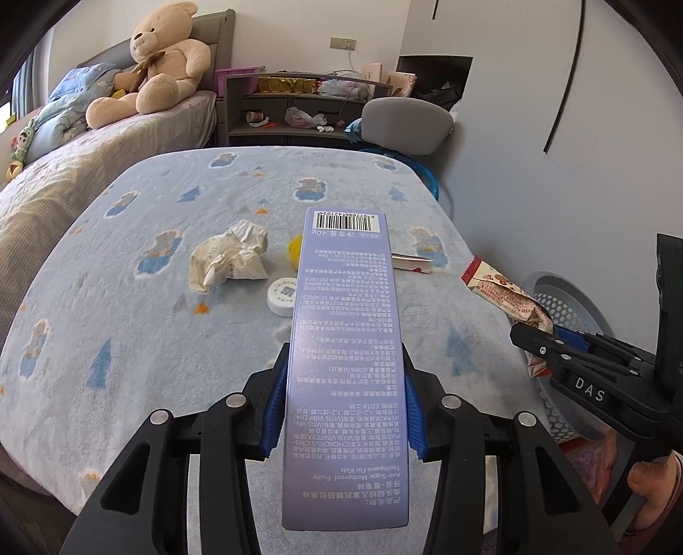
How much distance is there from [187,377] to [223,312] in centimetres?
7.0

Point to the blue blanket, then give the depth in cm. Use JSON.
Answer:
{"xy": [128, 342], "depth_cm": 18.0}

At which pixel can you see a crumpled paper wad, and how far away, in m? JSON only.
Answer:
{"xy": [231, 261], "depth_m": 0.231}

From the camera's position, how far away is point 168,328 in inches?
7.86

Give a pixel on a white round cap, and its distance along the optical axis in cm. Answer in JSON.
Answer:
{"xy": [282, 295], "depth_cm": 23.2}

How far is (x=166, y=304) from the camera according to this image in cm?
21.6

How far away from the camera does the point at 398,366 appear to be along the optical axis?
94 millimetres

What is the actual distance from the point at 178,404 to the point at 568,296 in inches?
21.10

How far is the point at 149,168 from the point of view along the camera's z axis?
41.9cm

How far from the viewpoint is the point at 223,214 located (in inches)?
12.75

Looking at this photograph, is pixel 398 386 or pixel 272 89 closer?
pixel 398 386

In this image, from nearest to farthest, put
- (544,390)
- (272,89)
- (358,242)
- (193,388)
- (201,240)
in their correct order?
1. (358,242)
2. (193,388)
3. (544,390)
4. (201,240)
5. (272,89)

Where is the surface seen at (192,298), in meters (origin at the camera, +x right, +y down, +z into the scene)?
(-0.147, 0.007, 0.226)

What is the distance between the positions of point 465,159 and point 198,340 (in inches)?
38.40

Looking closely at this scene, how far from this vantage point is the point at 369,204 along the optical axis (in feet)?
1.268

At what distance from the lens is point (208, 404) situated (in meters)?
0.166

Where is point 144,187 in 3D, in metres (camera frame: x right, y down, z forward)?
(-0.373, -0.196, 0.360)

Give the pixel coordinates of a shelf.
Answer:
[299, 107]

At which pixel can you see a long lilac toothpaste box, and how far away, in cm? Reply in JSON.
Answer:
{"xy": [346, 342], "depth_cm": 9.8}

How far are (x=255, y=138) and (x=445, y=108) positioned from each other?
3.442 ft

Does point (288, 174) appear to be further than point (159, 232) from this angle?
Yes

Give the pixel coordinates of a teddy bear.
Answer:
[158,64]

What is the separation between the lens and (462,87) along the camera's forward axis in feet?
3.551
